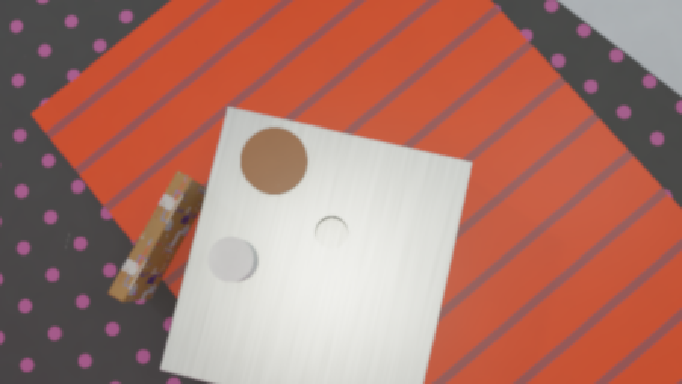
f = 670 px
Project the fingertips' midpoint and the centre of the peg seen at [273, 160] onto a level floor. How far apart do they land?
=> approx. 119 millimetres
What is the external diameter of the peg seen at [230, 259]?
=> approx. 31 millimetres
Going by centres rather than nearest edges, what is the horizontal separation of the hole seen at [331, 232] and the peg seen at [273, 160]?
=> approx. 68 millimetres
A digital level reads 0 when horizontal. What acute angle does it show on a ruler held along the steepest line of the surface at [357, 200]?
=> approx. 0°
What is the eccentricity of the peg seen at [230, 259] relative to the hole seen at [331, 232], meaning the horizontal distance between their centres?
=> approx. 72 millimetres
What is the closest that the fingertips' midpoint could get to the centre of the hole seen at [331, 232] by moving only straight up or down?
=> approx. 62 millimetres
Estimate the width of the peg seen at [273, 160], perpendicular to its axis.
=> approx. 50 millimetres
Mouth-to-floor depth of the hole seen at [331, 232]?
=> approx. 28 millimetres
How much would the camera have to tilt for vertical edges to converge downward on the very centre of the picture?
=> approx. 7°
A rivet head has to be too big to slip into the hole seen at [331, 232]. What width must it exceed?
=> approx. 25 millimetres
